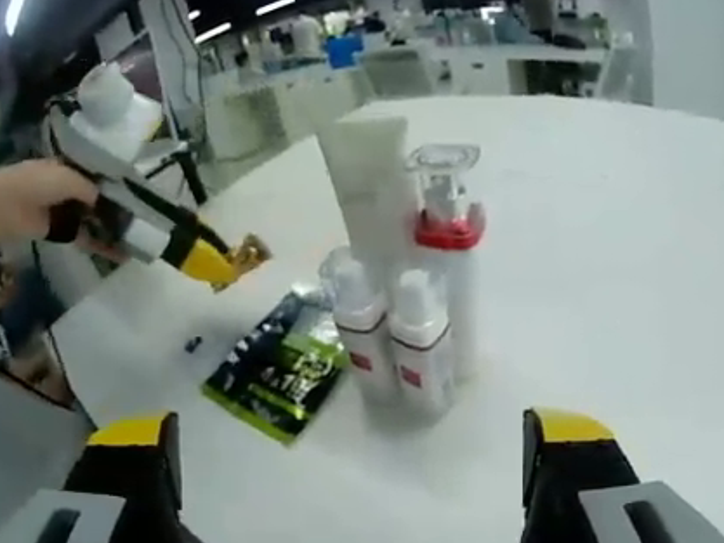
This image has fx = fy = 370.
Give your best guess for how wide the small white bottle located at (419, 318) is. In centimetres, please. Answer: 3.4 cm
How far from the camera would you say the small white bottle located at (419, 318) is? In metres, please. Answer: 0.187 m
